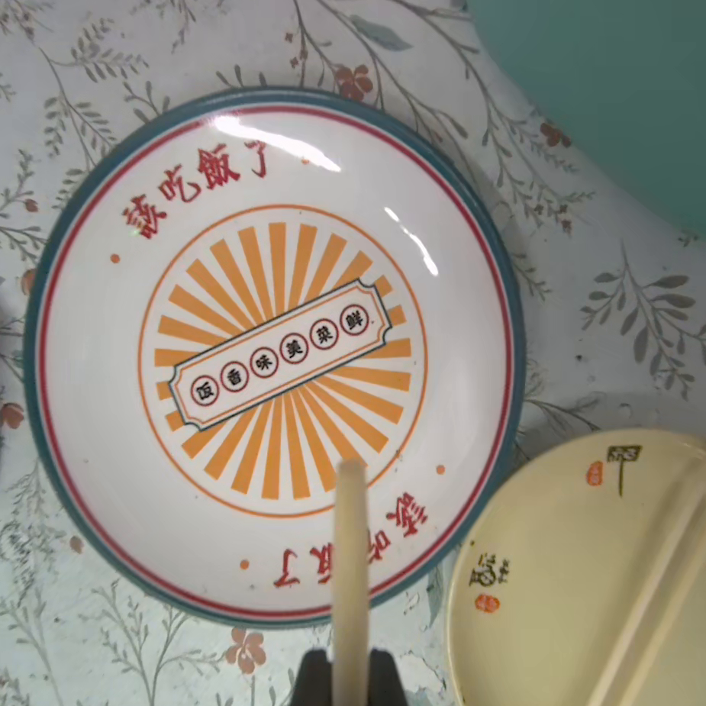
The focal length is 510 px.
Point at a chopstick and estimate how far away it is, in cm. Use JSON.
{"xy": [656, 594], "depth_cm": 21.1}
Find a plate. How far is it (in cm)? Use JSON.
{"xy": [275, 317], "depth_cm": 22.1}
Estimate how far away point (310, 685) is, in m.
0.083
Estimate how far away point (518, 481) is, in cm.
20.5
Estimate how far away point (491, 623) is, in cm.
21.7
